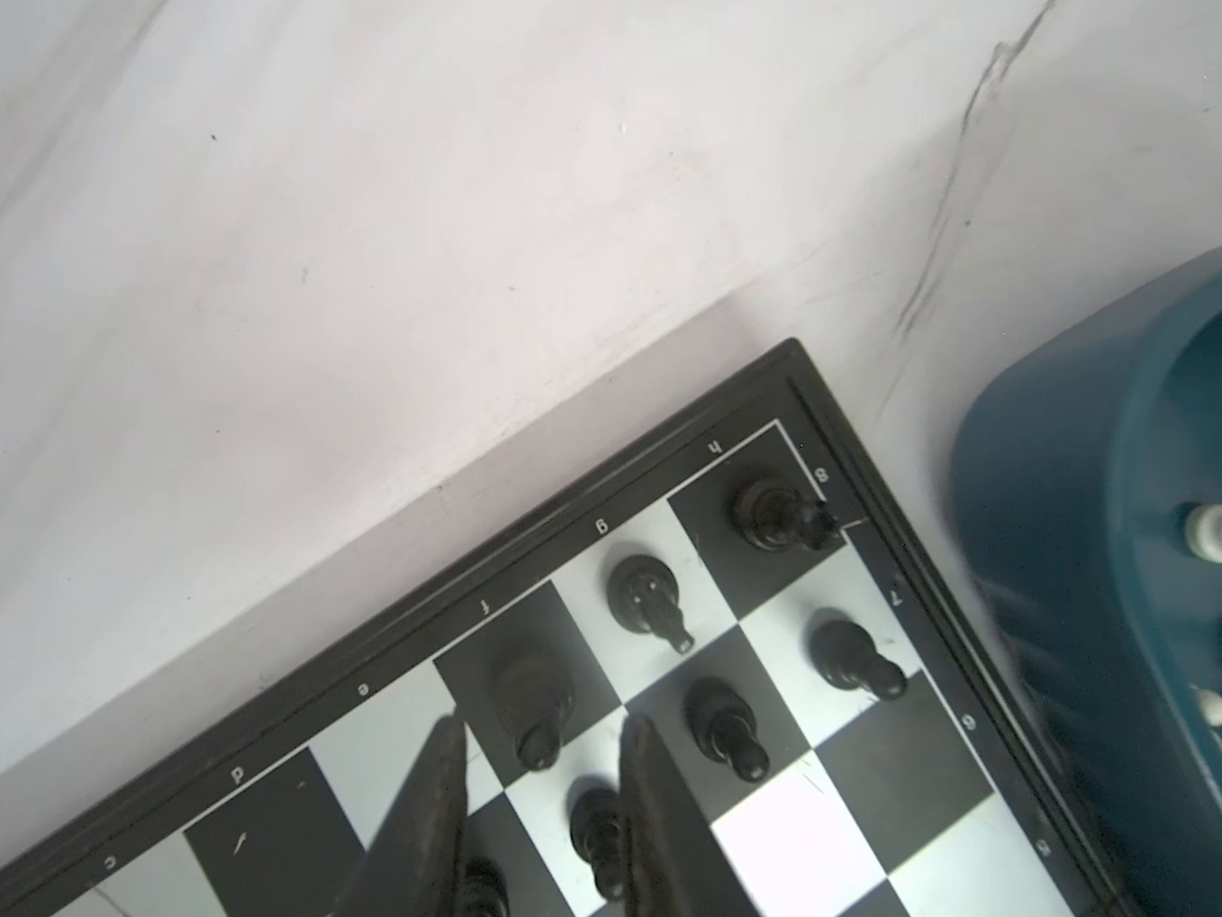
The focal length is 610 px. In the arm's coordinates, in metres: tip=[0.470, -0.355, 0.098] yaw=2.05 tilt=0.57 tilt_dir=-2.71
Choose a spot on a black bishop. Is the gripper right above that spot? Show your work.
Black bishop: pixel (532, 704)
Spot straight below the gripper: (531, 648)
Gap right in the image ≈ 0.000 m
Gap up in the image ≈ -0.010 m
Image right, in the arm's axes = (cos(yaw), sin(yaw)) = (cos(2.05), sin(2.05)) = (-0.461, 0.887)
Image up, in the arm's axes = (-sin(yaw), cos(yaw)) = (-0.887, -0.461)
Move = gap right · image right + gap up · image up = 0.000 · (-0.461, 0.887) + (-0.010) · (-0.887, -0.461) = (0.009, 0.005) m
Target = tip + move = (0.470, -0.355) + (0.009, 0.005) = (0.479, -0.350) m
Distance to move = √(0.009² + 0.005²) = 0.010 m
Lined up (within 0.02 m)? 0.010 < 0.02, so yes
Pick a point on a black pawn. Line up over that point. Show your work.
Black pawn: pixel (597, 833)
Spot straight below the gripper: (531, 648)
Gap right in the image ≈ 0.016 m
Gap up in the image ≈ -0.038 m
Image right, in the arm's axes = (cos(yaw), sin(yaw)) = (cos(2.05), sin(2.05)) = (-0.461, 0.887)
Image up, in the arm's axes = (-sin(yaw), cos(yaw)) = (-0.887, -0.461)
Move = gap right · image right + gap up · image up = 0.016 · (-0.461, 0.887) + (-0.038) · (-0.887, -0.461) = (0.026, 0.032) m
Target = tip + move = (0.470, -0.355) + (0.026, 0.032) = (0.496, -0.323) m
Distance to move = √(0.026² + 0.032²) = 0.041 m
Lined up before the move (within 0.02 m)? 0.041 ≥ 0.02, so no
